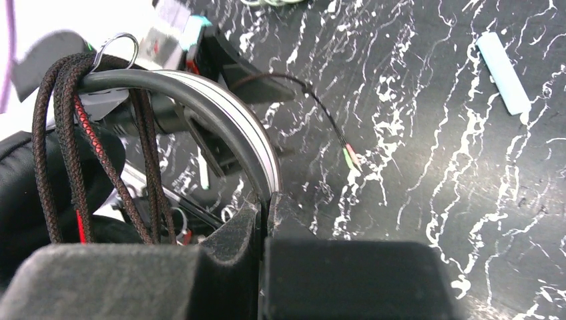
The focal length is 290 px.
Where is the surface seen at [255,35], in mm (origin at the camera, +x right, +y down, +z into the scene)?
(-58, -261, 591)

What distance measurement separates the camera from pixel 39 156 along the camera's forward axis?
13.0cm

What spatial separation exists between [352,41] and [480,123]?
0.785 ft

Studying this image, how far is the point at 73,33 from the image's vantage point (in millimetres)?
236

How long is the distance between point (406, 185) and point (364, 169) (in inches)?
2.65

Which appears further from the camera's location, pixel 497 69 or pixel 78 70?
pixel 497 69

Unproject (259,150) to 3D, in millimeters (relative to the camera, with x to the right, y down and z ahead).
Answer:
(-11, -6, 129)

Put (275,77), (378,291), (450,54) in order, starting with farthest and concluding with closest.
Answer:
1. (275,77)
2. (450,54)
3. (378,291)

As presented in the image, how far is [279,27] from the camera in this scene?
56.6 cm

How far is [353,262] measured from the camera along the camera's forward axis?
3.2 cm

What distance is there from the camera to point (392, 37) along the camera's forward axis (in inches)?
18.35

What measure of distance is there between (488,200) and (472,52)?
21.1cm

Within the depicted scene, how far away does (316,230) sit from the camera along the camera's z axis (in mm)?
485

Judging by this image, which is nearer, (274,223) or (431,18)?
(274,223)

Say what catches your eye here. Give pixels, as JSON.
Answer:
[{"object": "braided cable", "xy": [63, 133]}]

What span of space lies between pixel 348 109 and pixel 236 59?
0.769 feet

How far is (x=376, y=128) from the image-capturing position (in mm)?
460

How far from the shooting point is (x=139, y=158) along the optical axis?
27.87 inches
